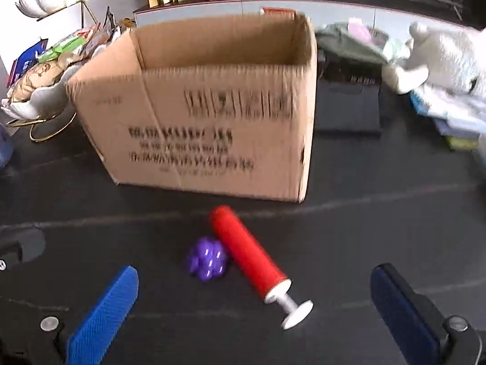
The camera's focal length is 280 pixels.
Someone named the side of the red hand pump that the white plush toy located at (460,62) is on and got it right. Which side did they name, right or left? Format: JSON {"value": "right"}
From the camera's view, which way should the white plush toy located at (460,62) be slid if it is meant to get closer to the red hand pump sideways: right or left? Format: JSON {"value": "left"}
